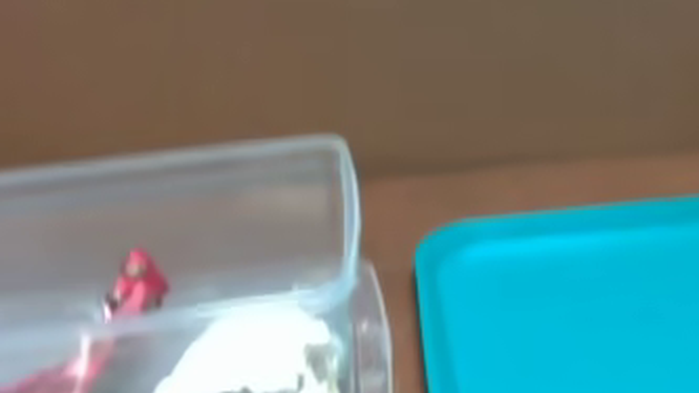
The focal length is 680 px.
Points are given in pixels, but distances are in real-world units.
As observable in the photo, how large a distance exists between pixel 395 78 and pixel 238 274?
9.10 inches

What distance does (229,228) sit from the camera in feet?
1.514

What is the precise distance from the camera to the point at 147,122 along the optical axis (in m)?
0.634

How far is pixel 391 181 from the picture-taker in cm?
62.8

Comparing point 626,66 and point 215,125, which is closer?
point 626,66

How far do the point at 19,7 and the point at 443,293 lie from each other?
435 millimetres

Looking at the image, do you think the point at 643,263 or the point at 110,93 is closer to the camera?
the point at 643,263

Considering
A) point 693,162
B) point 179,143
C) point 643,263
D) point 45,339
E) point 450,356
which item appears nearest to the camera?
point 45,339

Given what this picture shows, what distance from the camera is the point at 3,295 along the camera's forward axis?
0.479 meters

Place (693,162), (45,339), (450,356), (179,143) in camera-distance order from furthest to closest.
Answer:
(179,143) > (693,162) > (450,356) > (45,339)

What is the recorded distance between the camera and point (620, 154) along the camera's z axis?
0.618m

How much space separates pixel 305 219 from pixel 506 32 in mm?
254

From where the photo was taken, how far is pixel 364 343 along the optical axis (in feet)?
1.310

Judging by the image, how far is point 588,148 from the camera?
0.618 metres

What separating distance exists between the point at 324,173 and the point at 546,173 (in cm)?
25.3

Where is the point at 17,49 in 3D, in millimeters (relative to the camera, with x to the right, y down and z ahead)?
(-285, -126, 618)

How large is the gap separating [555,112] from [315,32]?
22.2 cm

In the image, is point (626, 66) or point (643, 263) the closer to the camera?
point (643, 263)

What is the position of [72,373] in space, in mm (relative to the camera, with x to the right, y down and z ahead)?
(-114, 73, 286)

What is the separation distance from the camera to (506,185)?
1.929 ft

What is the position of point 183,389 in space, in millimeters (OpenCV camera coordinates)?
(-71, 84, 296)

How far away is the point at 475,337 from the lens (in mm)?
397

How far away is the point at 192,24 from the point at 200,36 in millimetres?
12
